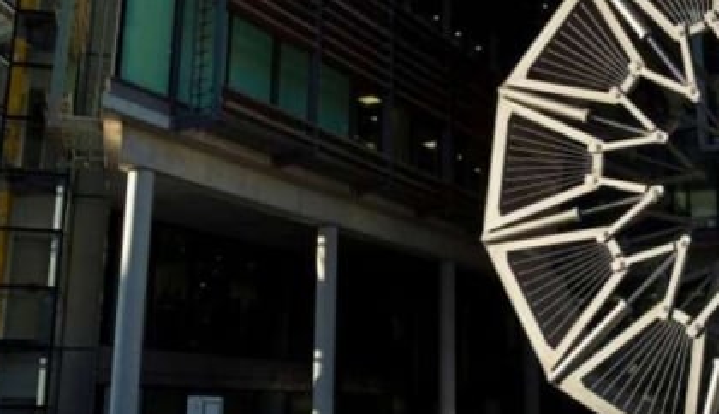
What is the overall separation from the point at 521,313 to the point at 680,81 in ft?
12.8

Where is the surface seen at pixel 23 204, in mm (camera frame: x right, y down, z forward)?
(-8143, -71, 26610)

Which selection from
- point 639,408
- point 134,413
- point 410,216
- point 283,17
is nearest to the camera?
point 639,408

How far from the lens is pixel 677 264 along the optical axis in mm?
13998

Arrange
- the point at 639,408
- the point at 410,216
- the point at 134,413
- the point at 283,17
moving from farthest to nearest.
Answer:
the point at 410,216
the point at 283,17
the point at 134,413
the point at 639,408

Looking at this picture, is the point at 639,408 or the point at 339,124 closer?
the point at 639,408

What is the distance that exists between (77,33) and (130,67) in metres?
3.80

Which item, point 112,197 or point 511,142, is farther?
point 112,197

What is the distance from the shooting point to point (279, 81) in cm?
2515

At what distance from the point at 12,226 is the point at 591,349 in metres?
16.3

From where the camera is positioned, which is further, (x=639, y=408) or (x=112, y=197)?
(x=112, y=197)

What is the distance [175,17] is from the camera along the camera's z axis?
22.5 metres

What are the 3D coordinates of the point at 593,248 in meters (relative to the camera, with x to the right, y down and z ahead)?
(3.26, 0.58, 15.07)

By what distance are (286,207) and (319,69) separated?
3.44 meters

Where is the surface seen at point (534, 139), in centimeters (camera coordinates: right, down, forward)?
(263, -101, 1616)

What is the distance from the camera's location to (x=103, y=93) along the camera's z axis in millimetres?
20901

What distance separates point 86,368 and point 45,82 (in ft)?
23.7

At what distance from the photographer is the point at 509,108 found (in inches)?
633

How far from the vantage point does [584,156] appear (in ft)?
51.7

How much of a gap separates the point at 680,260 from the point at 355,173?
43.7 feet

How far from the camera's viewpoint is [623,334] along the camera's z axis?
14131 millimetres

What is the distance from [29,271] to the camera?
26.3 m

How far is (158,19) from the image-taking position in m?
22.2
